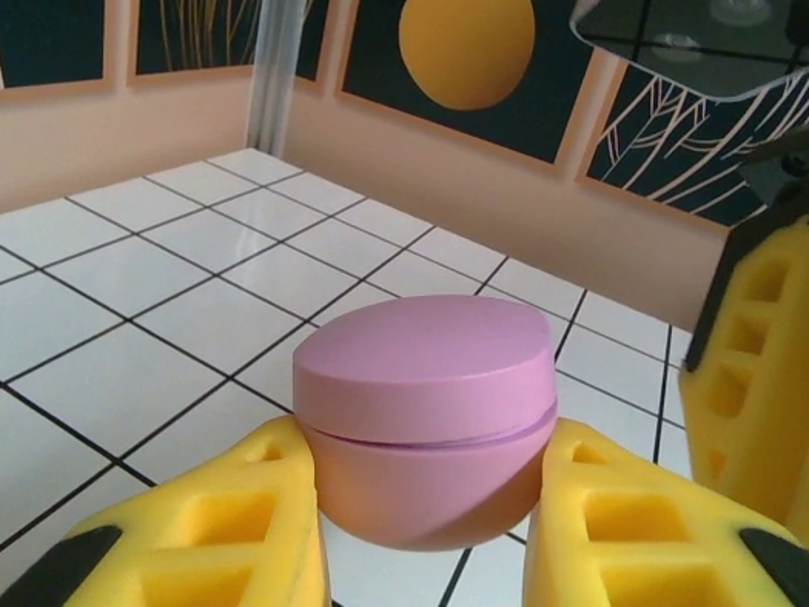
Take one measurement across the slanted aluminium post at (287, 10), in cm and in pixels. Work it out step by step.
Actual span ≈ 5.7 cm
Edge pixels: (262, 6), (305, 13)
Apparent span = √((305 − 262)² + (13 − 6)²) = 44 px
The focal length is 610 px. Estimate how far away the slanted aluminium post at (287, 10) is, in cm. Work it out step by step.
Distance from the camera = focal length × actual span ÷ apparent span = 610 × 5.7 ÷ 44 = 79.0 cm
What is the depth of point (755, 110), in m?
0.65
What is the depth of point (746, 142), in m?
0.66
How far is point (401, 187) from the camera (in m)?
0.85
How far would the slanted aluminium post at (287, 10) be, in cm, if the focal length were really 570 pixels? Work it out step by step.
Distance from the camera = focal length × actual span ÷ apparent span = 570 × 5.7 ÷ 44 = 73.8 cm
